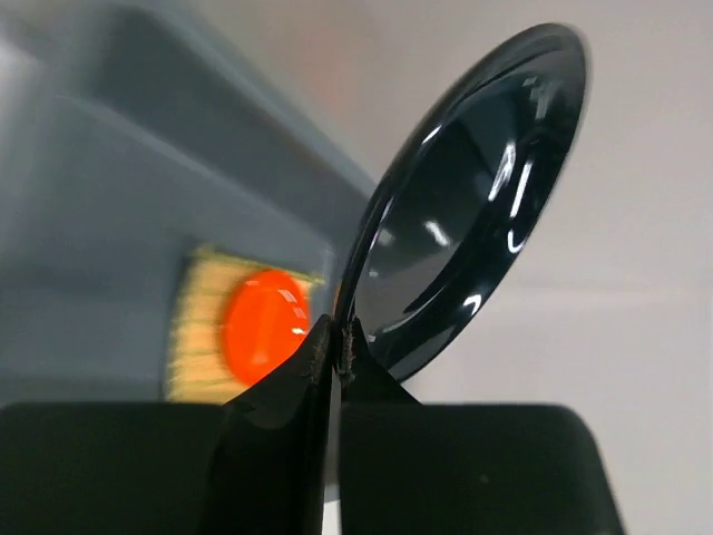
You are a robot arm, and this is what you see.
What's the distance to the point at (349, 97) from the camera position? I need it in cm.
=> 40.4 centimetres.
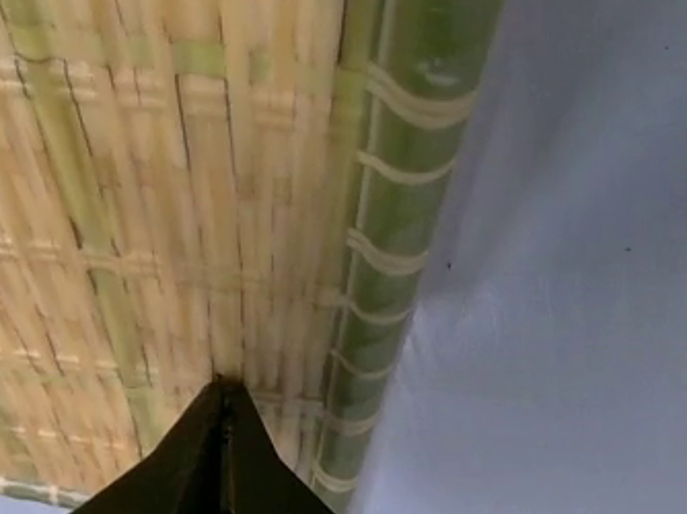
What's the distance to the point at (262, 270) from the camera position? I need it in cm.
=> 13.2 centimetres.
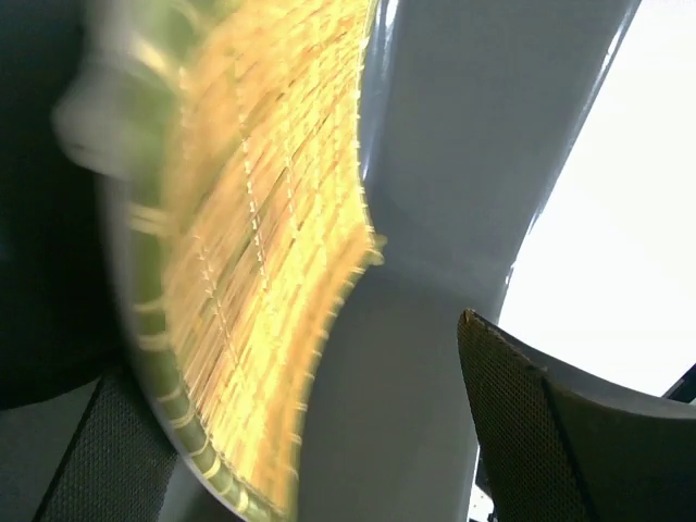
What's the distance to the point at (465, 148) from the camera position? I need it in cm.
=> 30.3 centimetres.
